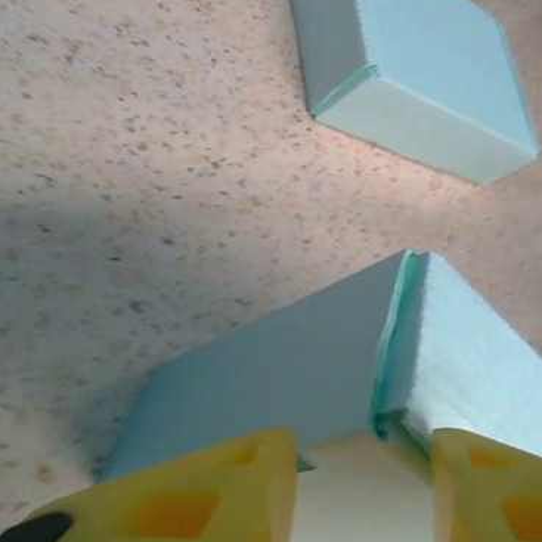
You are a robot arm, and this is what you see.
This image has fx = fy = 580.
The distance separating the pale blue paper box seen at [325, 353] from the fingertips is 22 millimetres.
